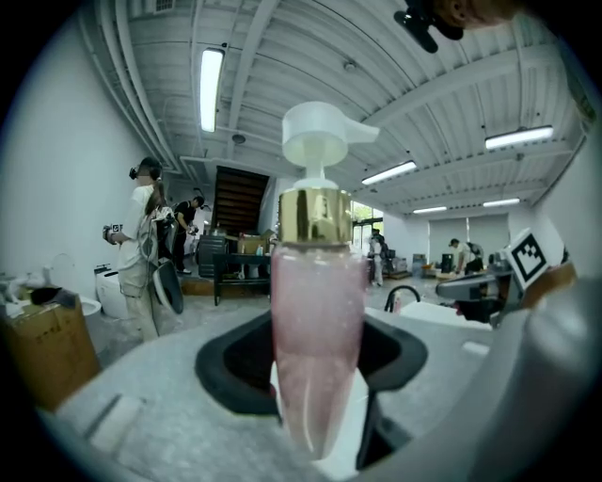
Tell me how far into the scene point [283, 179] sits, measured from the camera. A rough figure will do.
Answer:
3.0 m
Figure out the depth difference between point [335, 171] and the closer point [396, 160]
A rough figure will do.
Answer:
0.7 m
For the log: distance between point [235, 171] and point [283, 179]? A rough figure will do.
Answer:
1.1 m
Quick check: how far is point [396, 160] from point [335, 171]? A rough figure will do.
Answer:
1.3 m
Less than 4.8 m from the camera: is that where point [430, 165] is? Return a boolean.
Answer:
True
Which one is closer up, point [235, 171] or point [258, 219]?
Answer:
Point [235, 171]
